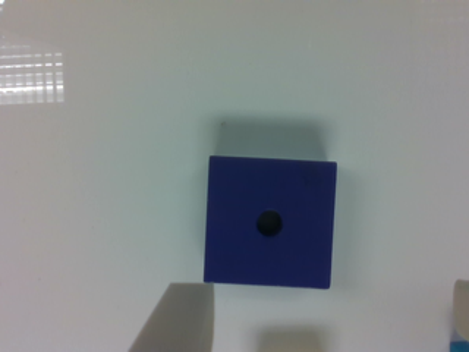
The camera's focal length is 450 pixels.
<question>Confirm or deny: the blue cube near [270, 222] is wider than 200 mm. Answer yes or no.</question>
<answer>No</answer>
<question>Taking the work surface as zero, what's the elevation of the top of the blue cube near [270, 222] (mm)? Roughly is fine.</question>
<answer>28</answer>
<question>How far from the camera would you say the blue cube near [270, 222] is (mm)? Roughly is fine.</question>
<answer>291</answer>
